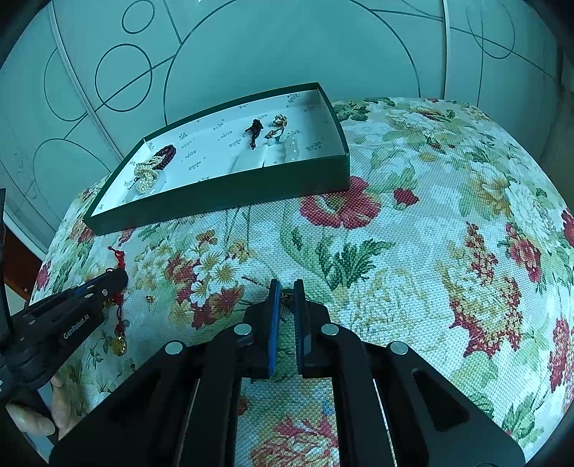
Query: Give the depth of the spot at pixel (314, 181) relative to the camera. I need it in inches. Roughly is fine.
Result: 7 in.
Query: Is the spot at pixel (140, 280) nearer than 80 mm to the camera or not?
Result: Nope.
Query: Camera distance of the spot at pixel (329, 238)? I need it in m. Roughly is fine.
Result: 0.15 m.
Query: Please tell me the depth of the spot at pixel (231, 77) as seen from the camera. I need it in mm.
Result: 299 mm.
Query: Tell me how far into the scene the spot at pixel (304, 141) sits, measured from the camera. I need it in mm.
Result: 230 mm.
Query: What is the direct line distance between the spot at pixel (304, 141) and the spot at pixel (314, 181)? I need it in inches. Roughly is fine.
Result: 4 in.
